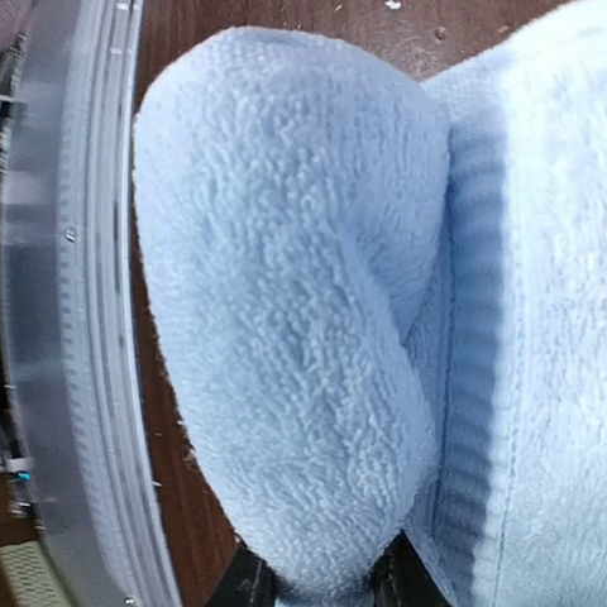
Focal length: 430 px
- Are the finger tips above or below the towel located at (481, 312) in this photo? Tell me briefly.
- The finger tips appear below the towel located at (481, 312) in the photo.
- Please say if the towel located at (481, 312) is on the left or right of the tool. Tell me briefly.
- Easy: right.
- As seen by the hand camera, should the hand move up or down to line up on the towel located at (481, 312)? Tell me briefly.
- Shift up, then it points at the towel located at (481, 312).
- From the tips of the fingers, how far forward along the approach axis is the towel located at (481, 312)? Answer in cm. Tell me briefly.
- It's 0.7 cm.
